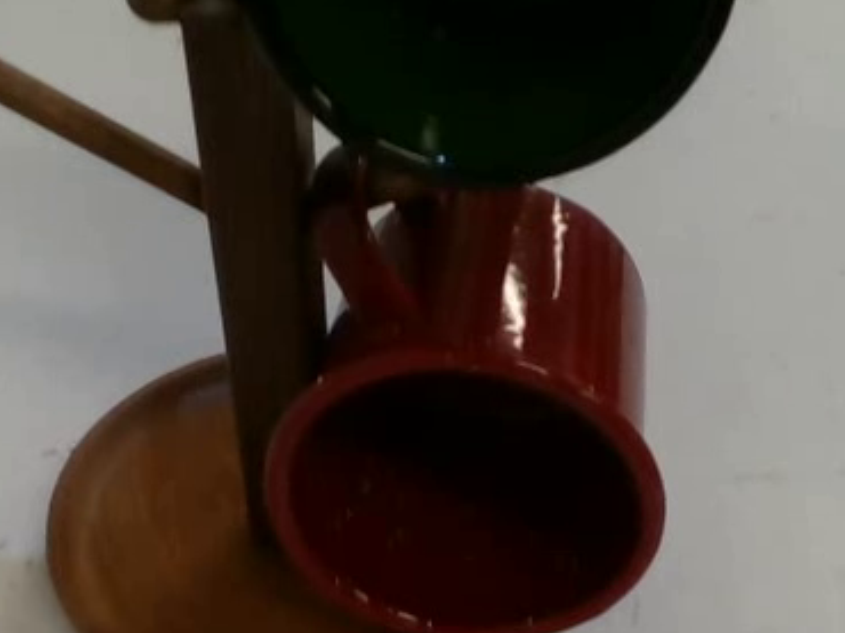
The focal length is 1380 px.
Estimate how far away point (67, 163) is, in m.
0.579
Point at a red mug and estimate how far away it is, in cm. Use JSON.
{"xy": [462, 487], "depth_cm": 41.0}
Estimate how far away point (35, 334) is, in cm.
50.8
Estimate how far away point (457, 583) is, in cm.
38.4
